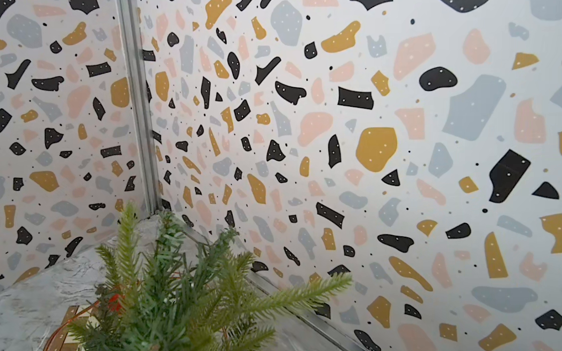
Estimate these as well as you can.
In the depth comparison of the point at (377, 198) and the point at (285, 183), the closer one is the point at (377, 198).
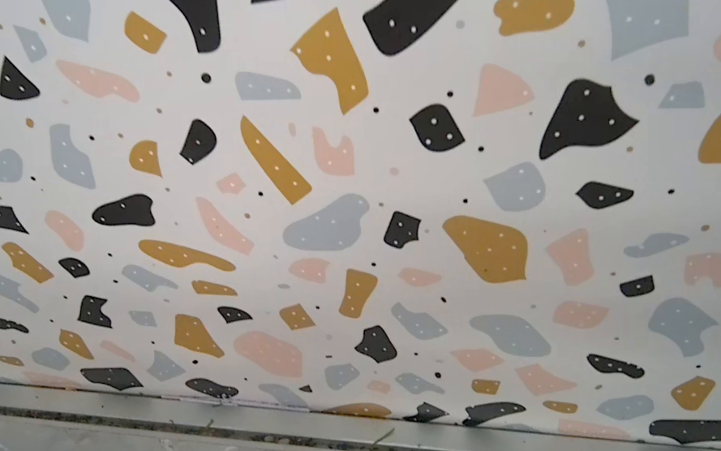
In the depth comparison of the point at (520, 167) and the point at (138, 212), the closer one is the point at (520, 167).
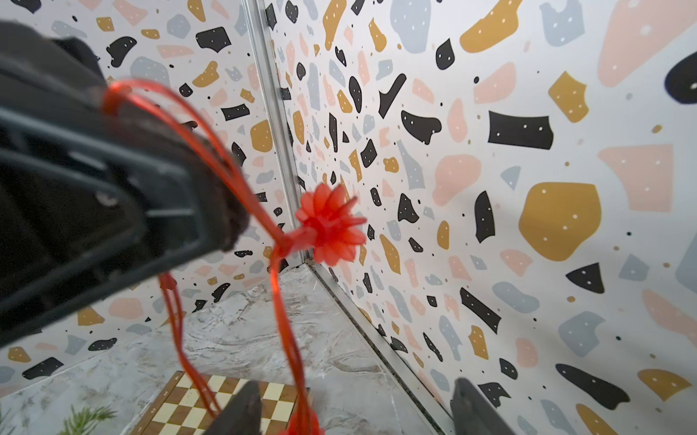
In the depth comparison of the point at (622, 222) and the point at (137, 52), the closer one is the point at (622, 222).
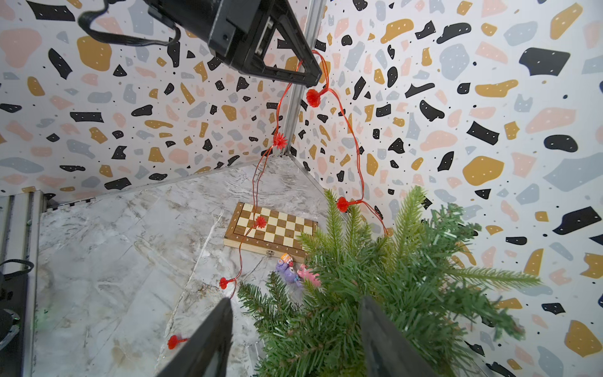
In the depth comparison of the point at (390, 80) and the point at (232, 102), the closer one is the point at (390, 80).
